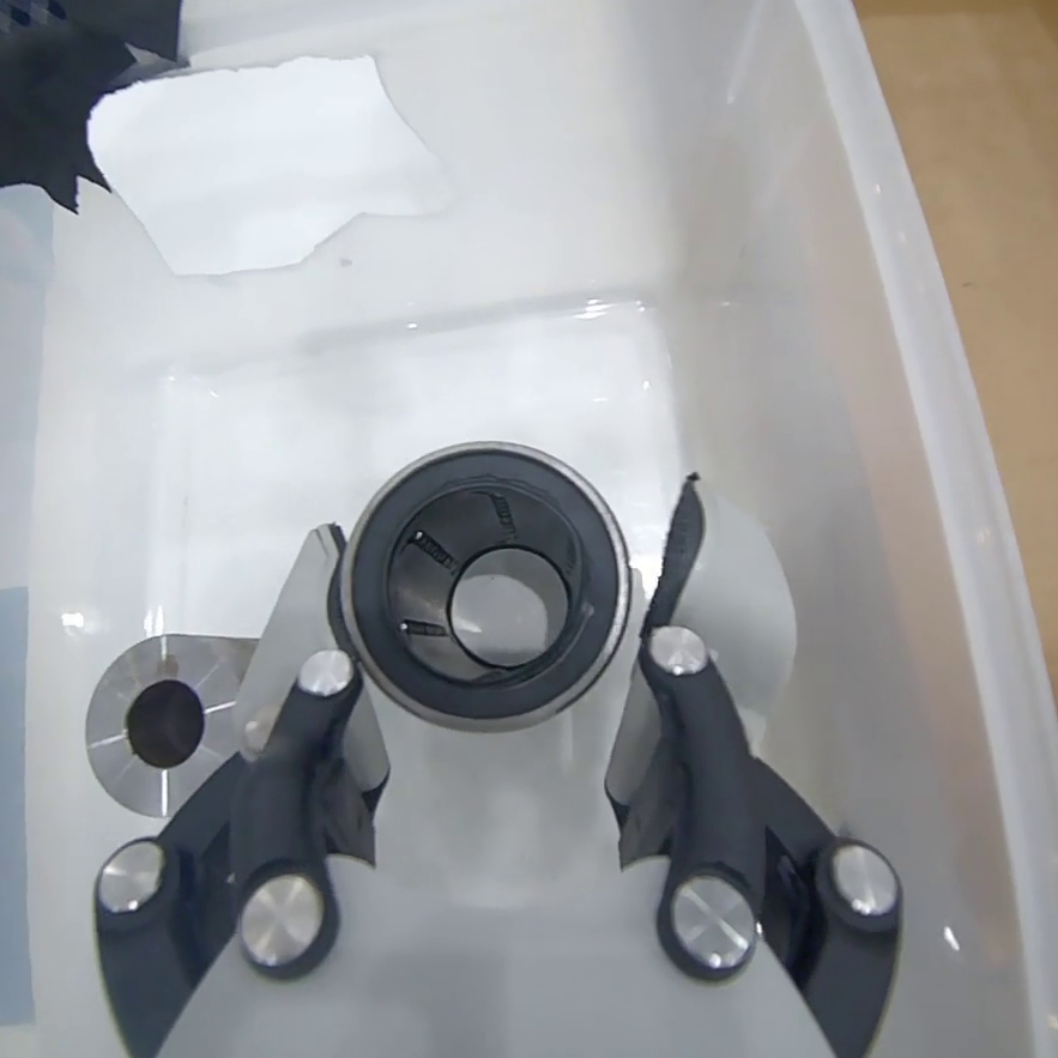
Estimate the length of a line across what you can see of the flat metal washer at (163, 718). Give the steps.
Real size ~ 3.9 cm
Endpoints: (147, 815), (178, 634)
Size in pixels = sqrt((178 - 147)**2 + (815 - 634)**2) = 184 px
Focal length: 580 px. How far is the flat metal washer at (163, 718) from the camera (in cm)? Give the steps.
Depth = focal length * real size / size in pixels = 580 * 3.9 / 184 = 12.3 cm
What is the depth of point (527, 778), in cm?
16.2
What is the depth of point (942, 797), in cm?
7.7
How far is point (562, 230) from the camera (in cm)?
15.7
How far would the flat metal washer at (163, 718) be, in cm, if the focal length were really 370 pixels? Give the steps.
Depth = focal length * real size / size in pixels = 370 * 3.9 / 184 = 7.8 cm
